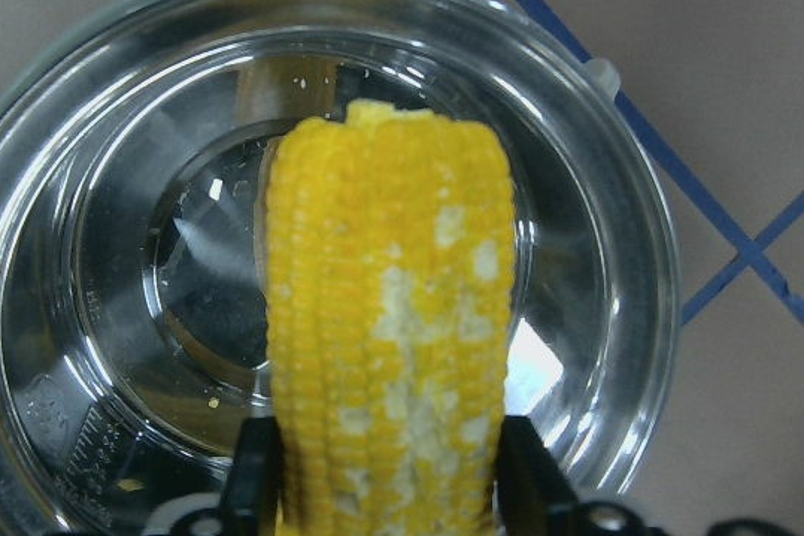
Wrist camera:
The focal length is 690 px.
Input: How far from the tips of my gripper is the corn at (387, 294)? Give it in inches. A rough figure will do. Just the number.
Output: 2
